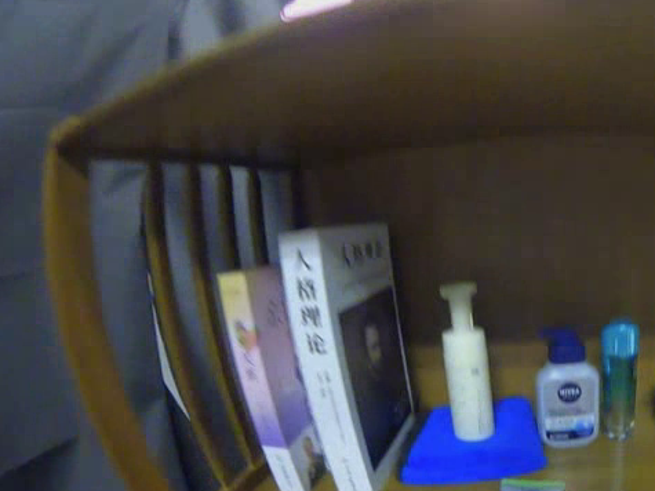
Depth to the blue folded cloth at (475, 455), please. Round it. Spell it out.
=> Thirty-five centimetres.
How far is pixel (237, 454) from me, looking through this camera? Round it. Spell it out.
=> Forty-one centimetres.
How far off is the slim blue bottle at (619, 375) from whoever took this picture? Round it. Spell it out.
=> Thirty-three centimetres.
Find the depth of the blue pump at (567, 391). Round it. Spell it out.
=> Thirty-five centimetres.
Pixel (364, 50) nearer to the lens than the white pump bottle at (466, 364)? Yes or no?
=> Yes.
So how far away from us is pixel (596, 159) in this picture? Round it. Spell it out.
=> Forty-three centimetres.
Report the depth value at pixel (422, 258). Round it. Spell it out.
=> Fifty-three centimetres.
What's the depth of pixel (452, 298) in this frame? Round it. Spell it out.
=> Forty-one centimetres.
